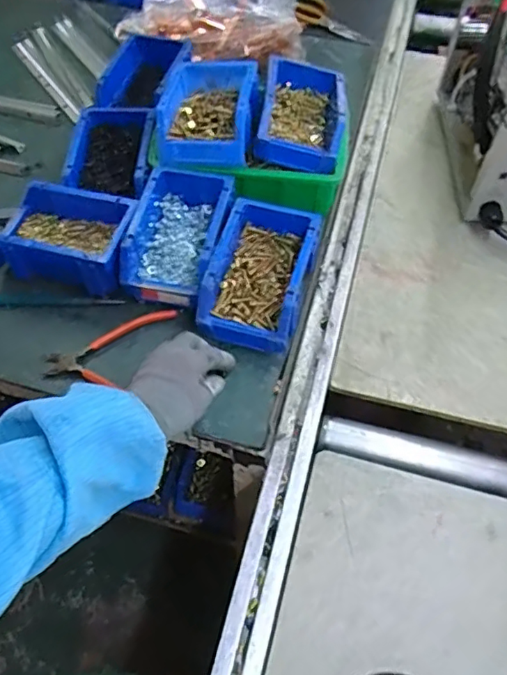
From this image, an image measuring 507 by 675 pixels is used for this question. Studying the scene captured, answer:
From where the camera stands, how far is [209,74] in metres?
0.701

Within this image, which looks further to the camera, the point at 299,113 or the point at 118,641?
the point at 118,641

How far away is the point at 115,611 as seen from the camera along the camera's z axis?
114.0 centimetres

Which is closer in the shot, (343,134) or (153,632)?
(343,134)

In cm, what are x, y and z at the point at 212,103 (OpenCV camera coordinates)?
(-5.4, -30.5, 70.5)

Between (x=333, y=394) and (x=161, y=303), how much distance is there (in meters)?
0.223

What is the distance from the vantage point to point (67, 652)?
43.07 inches

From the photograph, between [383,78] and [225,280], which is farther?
[383,78]

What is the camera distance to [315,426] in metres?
0.581

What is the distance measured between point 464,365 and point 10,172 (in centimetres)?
66.9

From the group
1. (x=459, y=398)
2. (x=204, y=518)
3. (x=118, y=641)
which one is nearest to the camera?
(x=459, y=398)

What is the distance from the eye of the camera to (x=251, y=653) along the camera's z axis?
465mm

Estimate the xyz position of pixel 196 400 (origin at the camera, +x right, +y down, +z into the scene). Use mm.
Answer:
(-55, 60, 516)

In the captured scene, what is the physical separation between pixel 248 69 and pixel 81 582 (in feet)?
3.476

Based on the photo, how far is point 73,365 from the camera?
584 millimetres

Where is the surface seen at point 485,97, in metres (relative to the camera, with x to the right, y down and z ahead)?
(0.299, -0.309, 0.696)

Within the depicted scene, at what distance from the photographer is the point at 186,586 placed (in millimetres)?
1154

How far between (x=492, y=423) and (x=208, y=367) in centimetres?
31.0

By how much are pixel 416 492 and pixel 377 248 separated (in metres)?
0.323

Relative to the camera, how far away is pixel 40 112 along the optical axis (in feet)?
2.725

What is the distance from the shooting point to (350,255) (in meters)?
0.709

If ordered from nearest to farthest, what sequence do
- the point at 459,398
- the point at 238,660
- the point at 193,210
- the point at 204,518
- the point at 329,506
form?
1. the point at 238,660
2. the point at 329,506
3. the point at 459,398
4. the point at 193,210
5. the point at 204,518

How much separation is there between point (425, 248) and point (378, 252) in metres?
0.061
